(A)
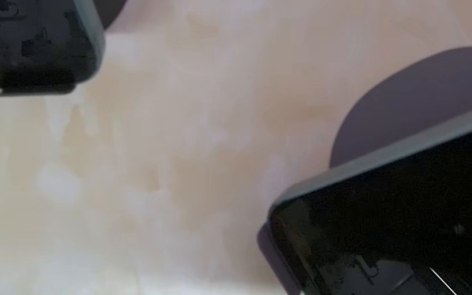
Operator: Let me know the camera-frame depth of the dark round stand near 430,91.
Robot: Roughly 127 millimetres from the viewpoint.
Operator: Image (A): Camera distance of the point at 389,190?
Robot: 81 millimetres or so.
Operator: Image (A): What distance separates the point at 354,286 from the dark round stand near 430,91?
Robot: Best guess: 67 millimetres.
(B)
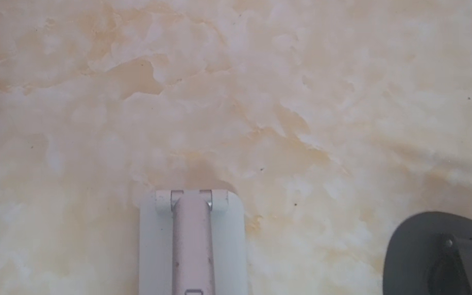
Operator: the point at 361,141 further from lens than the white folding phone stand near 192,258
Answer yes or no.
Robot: yes
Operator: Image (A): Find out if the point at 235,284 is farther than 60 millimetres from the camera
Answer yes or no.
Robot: yes
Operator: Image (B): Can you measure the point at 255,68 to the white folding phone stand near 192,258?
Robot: approx 137 millimetres
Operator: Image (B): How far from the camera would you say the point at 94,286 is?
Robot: Approximately 209 millimetres.
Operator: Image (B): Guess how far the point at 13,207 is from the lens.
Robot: About 211 millimetres from the camera.
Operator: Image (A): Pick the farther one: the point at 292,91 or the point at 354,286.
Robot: The more distant is the point at 292,91.
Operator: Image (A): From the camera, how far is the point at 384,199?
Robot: Estimated at 83 millimetres.
